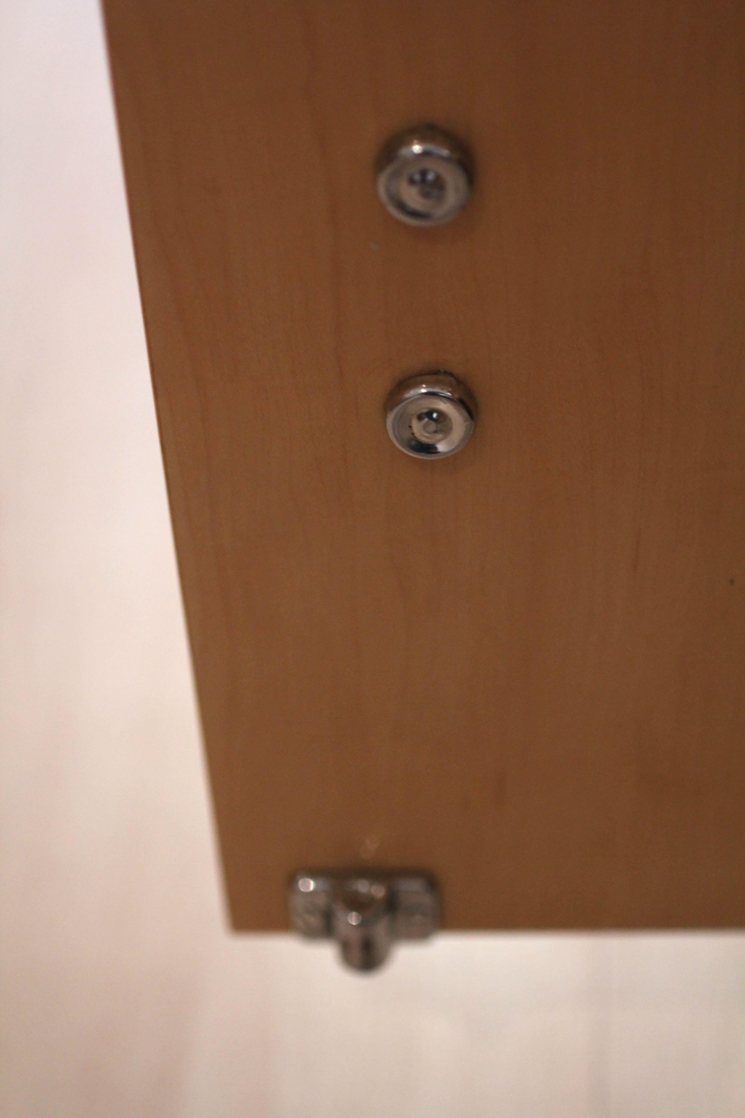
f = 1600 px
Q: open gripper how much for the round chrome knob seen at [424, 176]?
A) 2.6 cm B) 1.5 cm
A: A
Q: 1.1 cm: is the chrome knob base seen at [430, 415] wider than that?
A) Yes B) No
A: A
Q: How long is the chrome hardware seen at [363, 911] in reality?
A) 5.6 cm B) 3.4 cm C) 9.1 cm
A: A
